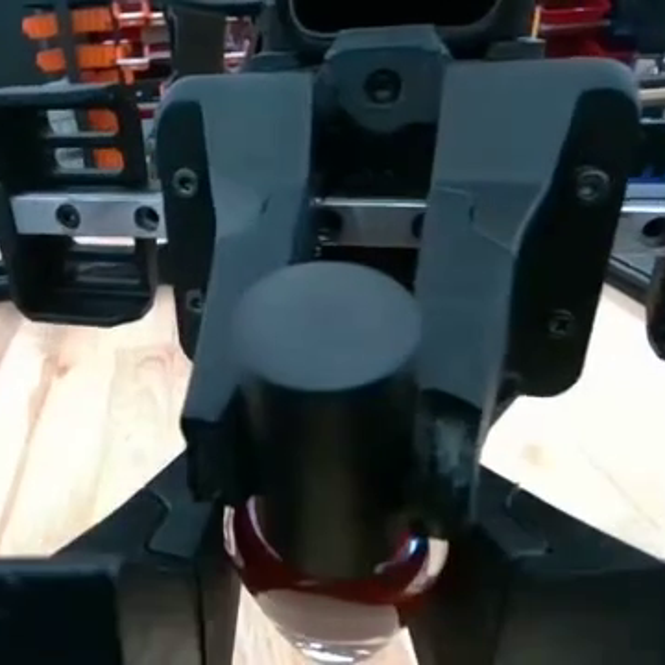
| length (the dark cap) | 3.7 cm. |
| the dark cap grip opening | 1.7 cm. |
